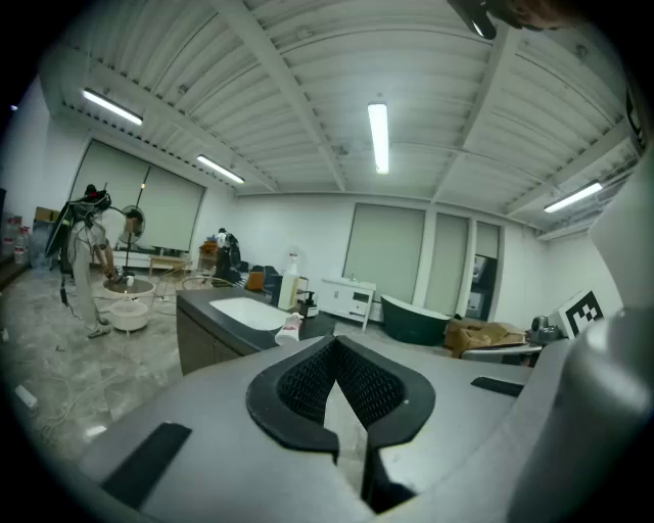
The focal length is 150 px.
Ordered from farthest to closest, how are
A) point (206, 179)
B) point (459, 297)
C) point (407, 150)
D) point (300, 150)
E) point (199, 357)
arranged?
1. point (206, 179)
2. point (459, 297)
3. point (300, 150)
4. point (407, 150)
5. point (199, 357)

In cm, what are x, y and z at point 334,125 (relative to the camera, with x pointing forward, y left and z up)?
(169.0, -3.6, 183.6)

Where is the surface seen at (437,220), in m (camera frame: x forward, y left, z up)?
(2.945, -2.306, 0.901)

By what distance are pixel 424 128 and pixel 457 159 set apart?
614mm

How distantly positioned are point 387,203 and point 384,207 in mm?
116

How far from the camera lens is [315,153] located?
7.832 ft

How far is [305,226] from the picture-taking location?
3.664 meters

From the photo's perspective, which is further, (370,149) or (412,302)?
(412,302)

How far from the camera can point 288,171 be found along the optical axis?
306.3 centimetres

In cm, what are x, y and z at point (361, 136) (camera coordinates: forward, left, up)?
(183.1, -41.5, 177.7)

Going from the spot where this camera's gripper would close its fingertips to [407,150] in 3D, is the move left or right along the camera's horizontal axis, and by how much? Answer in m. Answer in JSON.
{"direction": "right", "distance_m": 1.107}

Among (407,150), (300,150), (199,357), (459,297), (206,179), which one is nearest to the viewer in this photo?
(199,357)

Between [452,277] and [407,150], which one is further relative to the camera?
[452,277]

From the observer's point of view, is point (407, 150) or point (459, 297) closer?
point (407, 150)

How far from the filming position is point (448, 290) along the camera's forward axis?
9.127 ft

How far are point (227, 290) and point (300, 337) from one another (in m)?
0.727

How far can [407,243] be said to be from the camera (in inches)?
122.66

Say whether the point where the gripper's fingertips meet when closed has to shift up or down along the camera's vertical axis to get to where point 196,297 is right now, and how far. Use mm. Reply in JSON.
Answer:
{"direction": "down", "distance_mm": 138}

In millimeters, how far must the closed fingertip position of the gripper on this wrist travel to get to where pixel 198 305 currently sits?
781

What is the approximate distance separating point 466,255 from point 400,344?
234.4 cm

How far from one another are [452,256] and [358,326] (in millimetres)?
2439

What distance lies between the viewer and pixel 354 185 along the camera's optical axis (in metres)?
3.191

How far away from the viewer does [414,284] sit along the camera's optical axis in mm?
3018

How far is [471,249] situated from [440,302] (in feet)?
4.247

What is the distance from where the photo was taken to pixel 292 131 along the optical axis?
187.6 centimetres

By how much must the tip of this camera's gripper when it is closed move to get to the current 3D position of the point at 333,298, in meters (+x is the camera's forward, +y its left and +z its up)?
(2.690, -0.024, -0.635)

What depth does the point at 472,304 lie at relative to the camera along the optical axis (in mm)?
2657
